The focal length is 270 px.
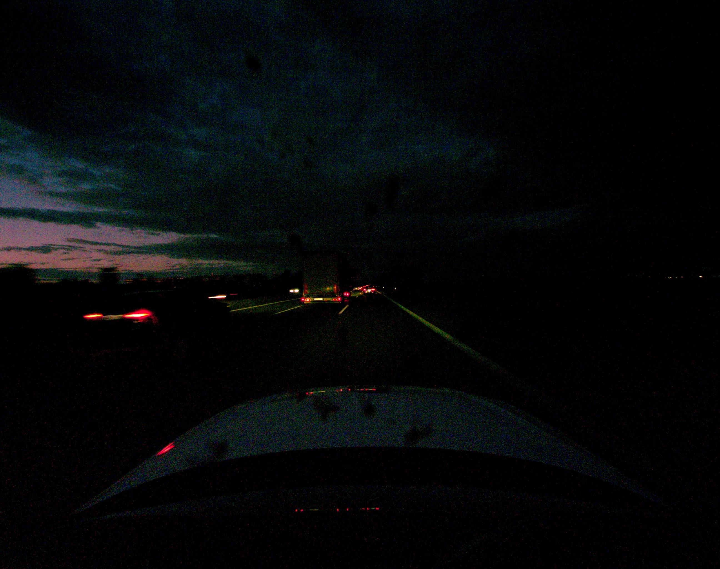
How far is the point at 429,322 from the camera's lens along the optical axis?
1056cm

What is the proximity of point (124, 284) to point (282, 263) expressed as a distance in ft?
114

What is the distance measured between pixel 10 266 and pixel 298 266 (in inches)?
1219

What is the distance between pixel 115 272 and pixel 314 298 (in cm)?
3001

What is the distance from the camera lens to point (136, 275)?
1577 inches

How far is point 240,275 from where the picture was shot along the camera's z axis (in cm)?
7098

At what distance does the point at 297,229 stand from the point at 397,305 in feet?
28.3

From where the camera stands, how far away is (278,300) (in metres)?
27.9

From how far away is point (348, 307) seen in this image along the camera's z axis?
18087 millimetres

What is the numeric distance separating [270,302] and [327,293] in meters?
10.2

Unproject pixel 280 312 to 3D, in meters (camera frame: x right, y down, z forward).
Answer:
(-4.90, 1.71, 15.62)

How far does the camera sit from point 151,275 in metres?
42.5

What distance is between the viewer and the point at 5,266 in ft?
84.0

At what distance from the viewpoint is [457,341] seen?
277 inches

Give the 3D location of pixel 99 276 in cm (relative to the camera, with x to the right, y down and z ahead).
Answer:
(-3144, -71, 3189)

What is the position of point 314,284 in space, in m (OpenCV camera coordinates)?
(-3.34, 0.10, 17.62)

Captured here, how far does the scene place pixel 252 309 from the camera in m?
17.9
